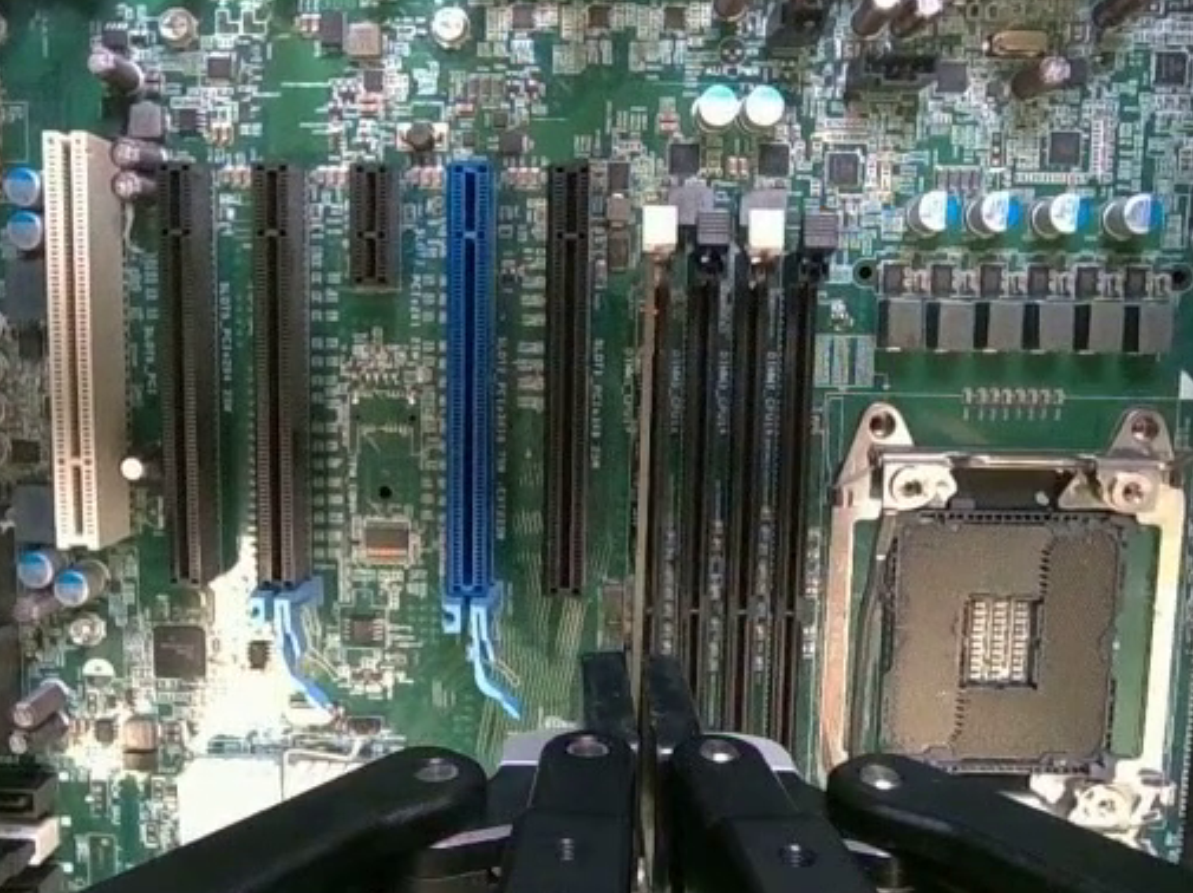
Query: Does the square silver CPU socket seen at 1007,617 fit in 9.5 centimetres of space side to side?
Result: yes
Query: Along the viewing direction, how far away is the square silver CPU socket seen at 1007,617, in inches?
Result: 7.9 inches
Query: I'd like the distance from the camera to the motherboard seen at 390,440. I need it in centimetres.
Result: 20.2 centimetres
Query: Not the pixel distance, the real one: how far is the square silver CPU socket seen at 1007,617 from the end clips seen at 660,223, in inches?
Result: 4.5 inches
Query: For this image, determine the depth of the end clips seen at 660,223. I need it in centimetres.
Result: 18.0 centimetres
